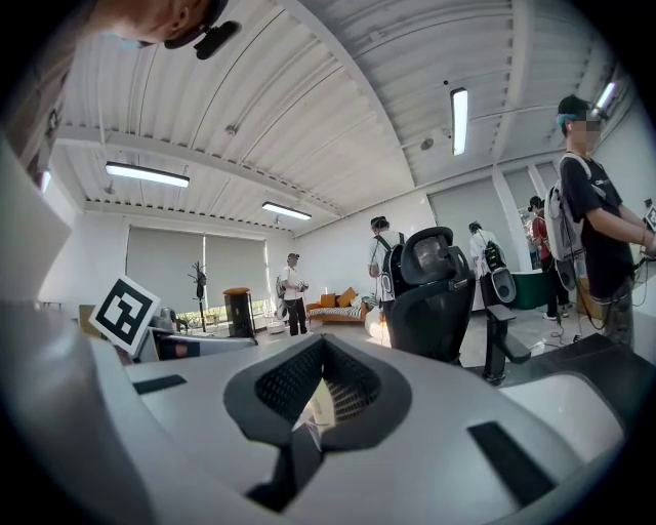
The z-distance from the camera to the surface at 341,212 is 401 centimetres.
The surface at 378,194 appears at a camera distance of 339 centimetres.
Relative to the camera, the surface at 254,204 sits at a depth of 308 centimetres.
The vector from the surface at 254,204 to the surface at 378,194 has a length of 283 centimetres.
The estimated distance from the surface at 339,170 to the surface at 326,150 is 55 centimetres.
The picture puts the surface at 338,227 at a depth of 422 centimetres.
The surface at 338,227 lies at a distance from the surface at 329,234 of about 35 centimetres.
Looking at the surface at 329,234 and the surface at 339,170, the one further back is the surface at 329,234.
